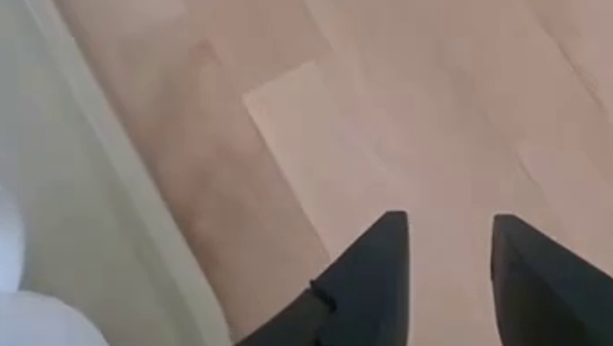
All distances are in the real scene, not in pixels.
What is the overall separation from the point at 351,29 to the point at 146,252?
132 mm

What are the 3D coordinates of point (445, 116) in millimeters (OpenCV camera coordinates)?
(63, -26, 254)

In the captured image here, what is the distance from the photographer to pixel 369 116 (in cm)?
25.6

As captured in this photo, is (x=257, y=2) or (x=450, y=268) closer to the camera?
(x=450, y=268)

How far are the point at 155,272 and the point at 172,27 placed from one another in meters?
0.109

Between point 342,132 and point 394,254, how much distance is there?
17.0cm

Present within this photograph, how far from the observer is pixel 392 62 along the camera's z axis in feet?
0.857

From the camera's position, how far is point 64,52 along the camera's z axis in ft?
0.827

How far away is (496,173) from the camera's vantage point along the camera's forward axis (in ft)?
0.812

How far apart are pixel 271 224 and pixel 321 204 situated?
0.073 feet

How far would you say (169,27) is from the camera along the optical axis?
0.268 metres

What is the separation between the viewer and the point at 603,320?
0.206 feet

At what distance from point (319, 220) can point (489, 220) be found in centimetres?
7.4

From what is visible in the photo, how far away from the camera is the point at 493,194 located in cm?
24.5

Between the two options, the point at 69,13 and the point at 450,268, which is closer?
the point at 450,268

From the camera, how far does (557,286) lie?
7.2 centimetres

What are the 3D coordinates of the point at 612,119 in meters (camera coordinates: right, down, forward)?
(0.142, -0.025, 0.251)

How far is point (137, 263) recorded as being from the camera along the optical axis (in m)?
0.241

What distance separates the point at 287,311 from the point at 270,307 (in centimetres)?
17.1

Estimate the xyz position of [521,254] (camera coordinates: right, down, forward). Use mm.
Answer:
(32, 12, 83)
